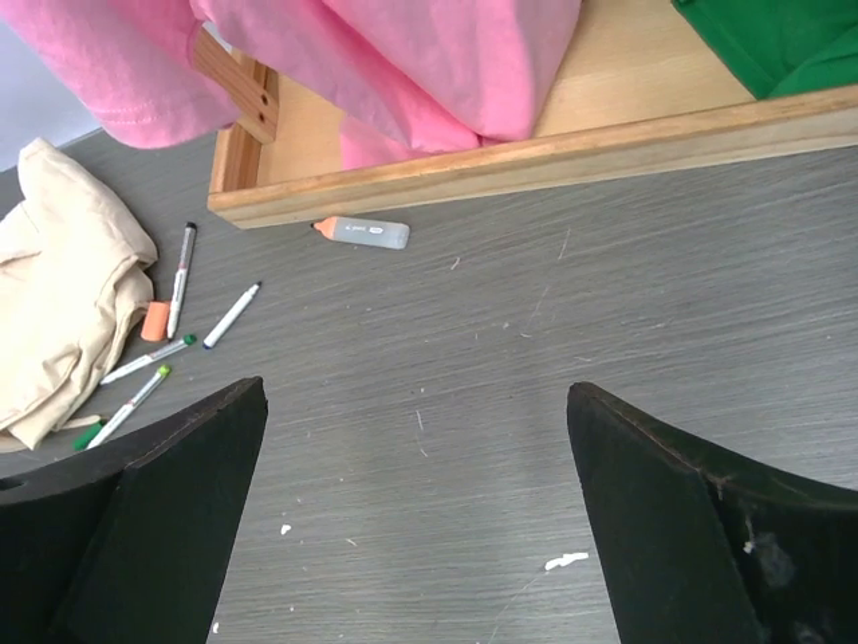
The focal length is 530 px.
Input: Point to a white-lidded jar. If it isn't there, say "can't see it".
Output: can't see it
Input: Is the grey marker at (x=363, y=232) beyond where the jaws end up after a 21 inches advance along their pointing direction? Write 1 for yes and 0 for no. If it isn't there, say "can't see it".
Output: 0
